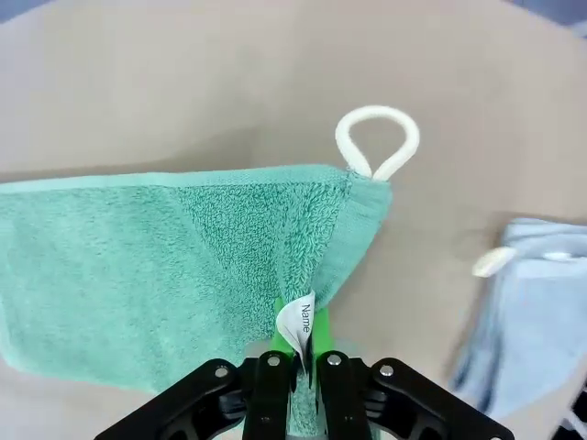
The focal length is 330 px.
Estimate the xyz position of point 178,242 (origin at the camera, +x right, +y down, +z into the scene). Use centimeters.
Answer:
(-6.8, 1.0, 18.7)

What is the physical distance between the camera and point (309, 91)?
0.627 feet

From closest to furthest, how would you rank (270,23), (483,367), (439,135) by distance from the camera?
(270,23), (439,135), (483,367)

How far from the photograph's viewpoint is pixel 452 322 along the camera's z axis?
0.250m

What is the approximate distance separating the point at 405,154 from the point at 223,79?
0.123 metres

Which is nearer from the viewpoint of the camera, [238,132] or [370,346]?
[238,132]

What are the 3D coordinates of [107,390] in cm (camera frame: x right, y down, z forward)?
(-17.5, 15.5, 25.1)

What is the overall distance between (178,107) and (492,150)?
8.49 inches

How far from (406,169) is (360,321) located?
0.116 m

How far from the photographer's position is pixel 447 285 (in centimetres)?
23.8

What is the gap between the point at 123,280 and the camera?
195 millimetres

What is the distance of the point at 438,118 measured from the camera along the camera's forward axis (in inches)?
7.87

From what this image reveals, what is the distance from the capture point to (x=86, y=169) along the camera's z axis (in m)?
0.196

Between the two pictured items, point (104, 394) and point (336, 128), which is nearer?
point (336, 128)

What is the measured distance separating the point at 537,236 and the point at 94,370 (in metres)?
0.362

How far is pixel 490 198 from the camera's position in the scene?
219 millimetres

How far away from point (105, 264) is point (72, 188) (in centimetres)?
5.4

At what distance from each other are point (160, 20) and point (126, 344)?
0.719ft

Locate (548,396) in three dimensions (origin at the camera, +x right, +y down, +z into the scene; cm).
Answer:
(33.8, 22.8, 30.8)

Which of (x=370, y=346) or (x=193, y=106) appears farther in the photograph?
(x=370, y=346)

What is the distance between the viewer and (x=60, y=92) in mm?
179

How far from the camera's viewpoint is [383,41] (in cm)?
18.3

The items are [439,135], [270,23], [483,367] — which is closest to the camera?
[270,23]
